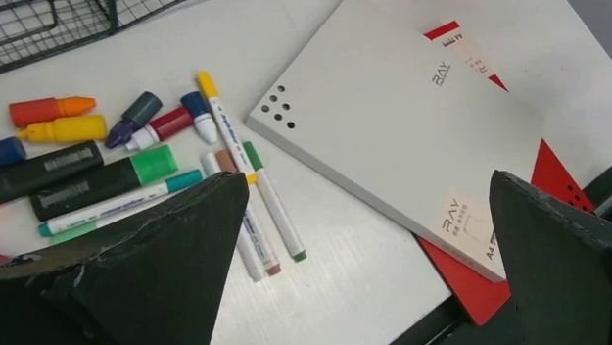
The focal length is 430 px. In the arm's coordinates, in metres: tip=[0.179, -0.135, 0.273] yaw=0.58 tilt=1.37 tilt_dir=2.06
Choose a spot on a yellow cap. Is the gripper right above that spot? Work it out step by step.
Yellow cap: pixel (70, 128)
Where the gripper would land: (234, 275)
Error right in the picture ≈ -0.146 m
Error up in the picture ≈ 0.100 m
Picture right, in the arm's axes = (cos(yaw), sin(yaw)) = (cos(0.58), sin(0.58)) = (0.836, 0.548)
Picture up, in the arm's axes = (-sin(yaw), cos(yaw)) = (-0.548, 0.836)
Move = error right * picture right + error up * picture up = -0.146 * (0.836, 0.548) + 0.100 * (-0.548, 0.836) = (-0.177, 0.004) m
New position = tip + move = (0.179, -0.135) + (-0.177, 0.004) = (0.002, -0.131) m
Length of the move = sqrt((-0.177)^2 + 0.004^2) = 0.177 m
Lined up (within 0.02 m)? 0.177 >= 0.02, so no
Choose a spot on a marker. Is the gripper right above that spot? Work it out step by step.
Marker: pixel (206, 83)
Where the gripper would land: (234, 275)
Error right in the picture ≈ -0.054 m
Error up in the picture ≈ 0.172 m
Picture right, in the arm's axes = (cos(yaw), sin(yaw)) = (cos(0.58), sin(0.58)) = (0.836, 0.548)
Picture up, in the arm's axes = (-sin(yaw), cos(yaw)) = (-0.548, 0.836)
Move = error right * picture right + error up * picture up = -0.054 * (0.836, 0.548) + 0.172 * (-0.548, 0.836) = (-0.139, 0.114) m
New position = tip + move = (0.179, -0.135) + (-0.139, 0.114) = (0.040, -0.021) m
Length of the move = sqrt((-0.139)^2 + 0.114^2) = 0.180 m
Lined up (within 0.02 m)? 0.180 >= 0.02, so no
